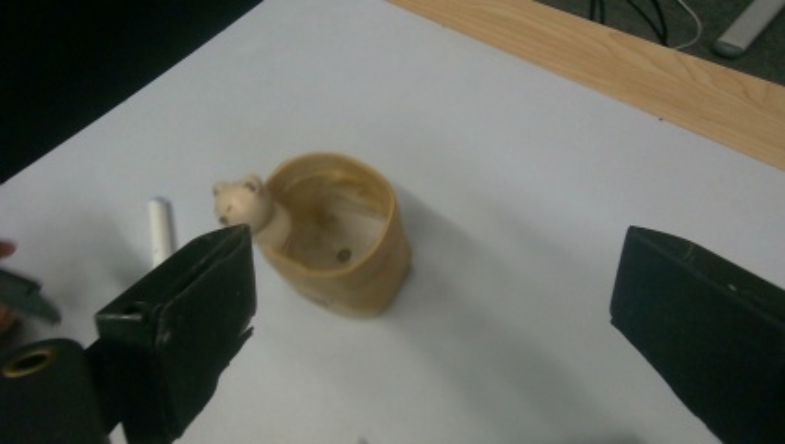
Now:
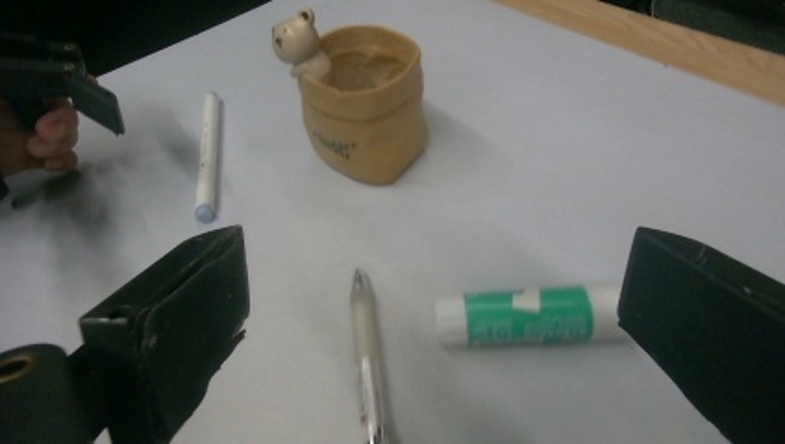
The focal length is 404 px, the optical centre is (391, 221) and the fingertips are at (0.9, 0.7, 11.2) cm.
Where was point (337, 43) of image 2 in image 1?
[293, 173]
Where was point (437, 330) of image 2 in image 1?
out of view
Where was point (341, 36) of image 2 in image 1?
[296, 166]
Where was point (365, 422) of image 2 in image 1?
out of view
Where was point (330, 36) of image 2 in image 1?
[284, 171]
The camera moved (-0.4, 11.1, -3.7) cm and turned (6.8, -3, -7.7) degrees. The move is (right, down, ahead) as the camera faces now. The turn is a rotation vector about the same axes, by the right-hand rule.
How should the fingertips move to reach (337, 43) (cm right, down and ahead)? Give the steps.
Same point in image 1: (293, 173)
Lens distortion: small
Without the rotation = (293, 173) rotated by (-6.8, 3, 7.7) degrees = (320, 210)
Shift in y = 210 - 43 = 167 px
Pixels from centre = 210 - 221 = -11 px
Depth = (focal length · move down - pixels from centre · move ahead) / shift = (404 · 11.1 - (-11) · (-3.7)) / 167 = (4484.4 - 40.7) / 167 = 4443.7 / 167 = 26.6 cm
Right of the camera = (x - centre x) · depth / focal length = (337 - 391) · 26.6 / 404 = -3.6 cm
Down from the camera = (y - centre y) · depth / focal length = (43 - 221) · 26.6 / 404 = -11.7 cm
Offset = (right, down, depth) - fingertips = (-3.6, -11.7, 26.6) - (0.9, 0.7, 11.2) = (-4.5, -12.4, 15.4) cm
Between the fingers? no
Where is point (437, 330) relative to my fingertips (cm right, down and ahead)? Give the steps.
Same point in image 1: out of view, so can't triangulate
Depth by eye ≈ 19.0 cm
Right of the camera = (x - centre x) · depth / focal length = (437 - 391) · 19.0 / 404 = 2.2 cm
Down from the camera = (y - centre y) · depth / focal length = (330 - 221) · 19.0 / 404 = 5.1 cm
Offset = (right, down, depth) - fingertips = (2.2, 5.1, 19.0) - (0.9, 0.7, 11.2) = (1.3, 4.4, 7.8) cm
Between the fingers? no
